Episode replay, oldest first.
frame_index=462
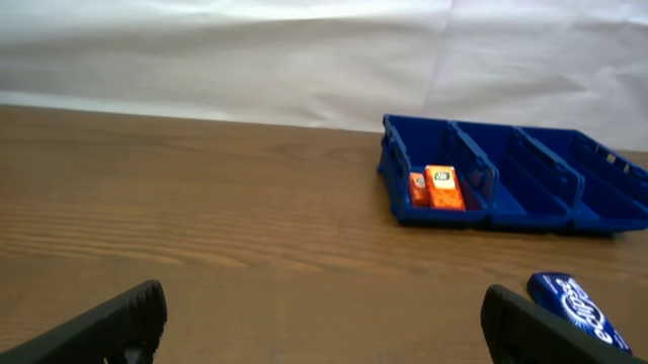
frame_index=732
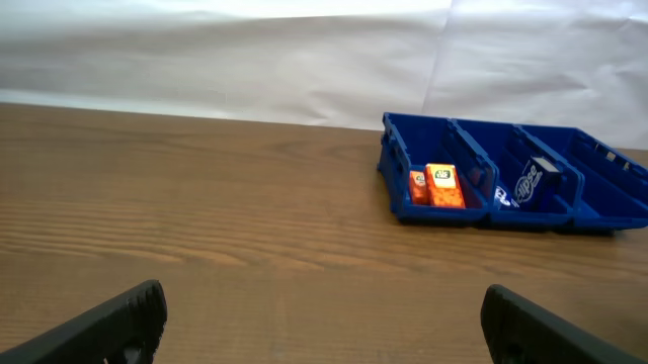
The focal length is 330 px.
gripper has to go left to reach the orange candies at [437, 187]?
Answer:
No
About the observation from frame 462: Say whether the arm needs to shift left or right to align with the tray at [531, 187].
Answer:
Right
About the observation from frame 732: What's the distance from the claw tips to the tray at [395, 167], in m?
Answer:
0.32 m
